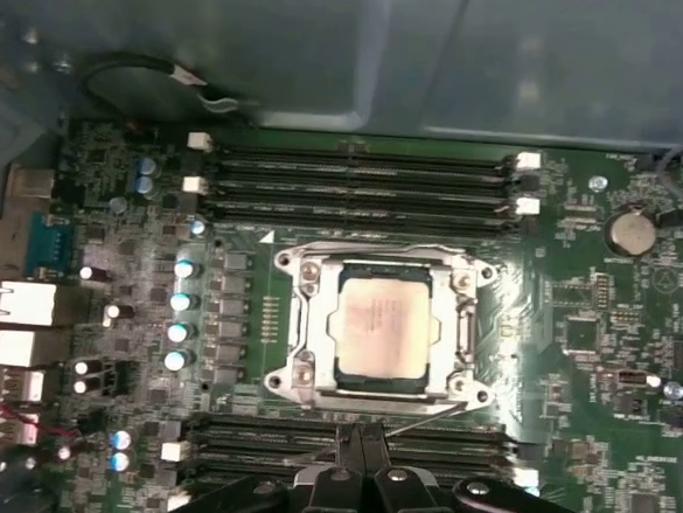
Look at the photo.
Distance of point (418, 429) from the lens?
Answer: approximately 8.1 in
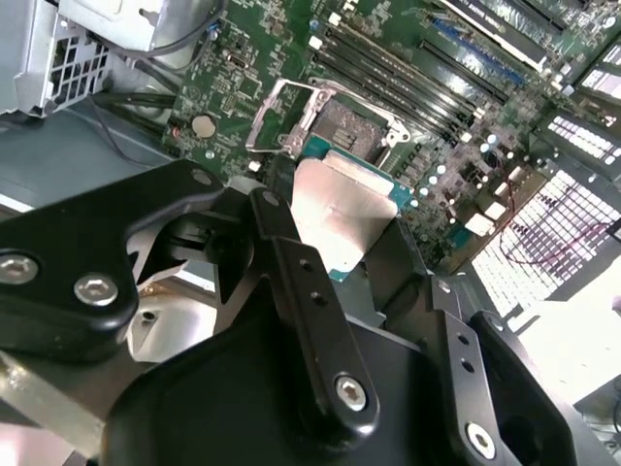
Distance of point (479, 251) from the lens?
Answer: approximately 14.4 in
